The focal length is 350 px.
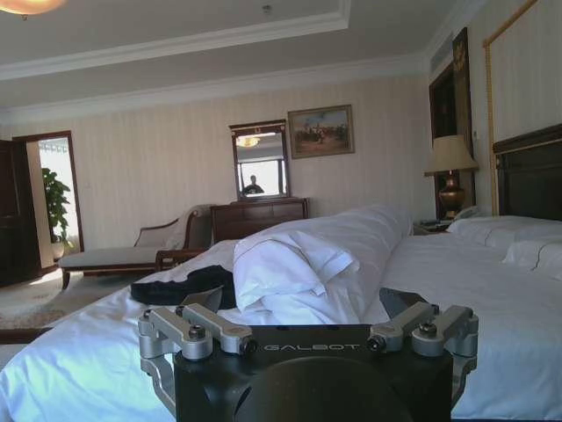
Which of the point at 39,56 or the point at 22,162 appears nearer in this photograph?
the point at 39,56

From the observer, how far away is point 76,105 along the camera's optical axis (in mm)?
4748

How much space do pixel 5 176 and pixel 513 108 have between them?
19.252 feet

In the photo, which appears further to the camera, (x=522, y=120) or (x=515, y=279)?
(x=522, y=120)

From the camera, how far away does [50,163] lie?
5077 millimetres

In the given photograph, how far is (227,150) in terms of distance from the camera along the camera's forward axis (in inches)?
178.04

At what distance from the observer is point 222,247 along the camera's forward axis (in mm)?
2289

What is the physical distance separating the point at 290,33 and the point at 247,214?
6.430ft

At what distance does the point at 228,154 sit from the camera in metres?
4.52

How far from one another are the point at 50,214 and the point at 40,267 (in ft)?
3.06

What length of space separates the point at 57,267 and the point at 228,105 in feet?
12.34

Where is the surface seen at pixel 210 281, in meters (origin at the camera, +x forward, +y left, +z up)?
(1.105, 0.230, -0.210)

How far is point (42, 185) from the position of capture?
17.285 feet

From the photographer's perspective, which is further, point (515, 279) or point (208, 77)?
point (208, 77)

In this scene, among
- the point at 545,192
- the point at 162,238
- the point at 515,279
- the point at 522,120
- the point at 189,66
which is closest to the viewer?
the point at 515,279

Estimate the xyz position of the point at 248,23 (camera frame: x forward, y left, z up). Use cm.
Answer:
(327.5, 31.8, 183.2)

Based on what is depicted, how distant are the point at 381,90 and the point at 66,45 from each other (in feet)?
11.27

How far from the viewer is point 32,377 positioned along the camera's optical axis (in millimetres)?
873

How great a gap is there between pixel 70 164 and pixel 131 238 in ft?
4.46

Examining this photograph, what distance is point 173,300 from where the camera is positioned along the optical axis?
3.656 ft

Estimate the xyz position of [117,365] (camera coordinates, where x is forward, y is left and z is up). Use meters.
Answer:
(0.873, 0.419, -0.379)

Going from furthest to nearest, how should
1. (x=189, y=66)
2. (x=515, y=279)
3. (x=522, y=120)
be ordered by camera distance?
(x=189, y=66), (x=522, y=120), (x=515, y=279)

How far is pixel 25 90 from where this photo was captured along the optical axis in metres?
4.19
